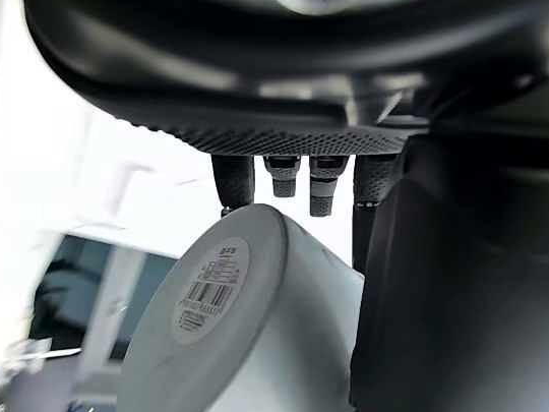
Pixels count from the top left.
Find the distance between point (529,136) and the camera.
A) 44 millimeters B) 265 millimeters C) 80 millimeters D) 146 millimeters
A) 44 millimeters
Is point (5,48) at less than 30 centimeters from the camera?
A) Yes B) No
B) No
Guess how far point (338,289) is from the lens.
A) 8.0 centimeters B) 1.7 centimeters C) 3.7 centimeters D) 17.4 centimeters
A) 8.0 centimeters
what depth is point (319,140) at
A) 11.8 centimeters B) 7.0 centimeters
B) 7.0 centimeters
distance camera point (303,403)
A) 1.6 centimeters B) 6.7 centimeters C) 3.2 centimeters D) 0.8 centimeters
B) 6.7 centimeters
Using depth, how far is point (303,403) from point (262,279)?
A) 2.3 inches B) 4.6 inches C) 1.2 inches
C) 1.2 inches
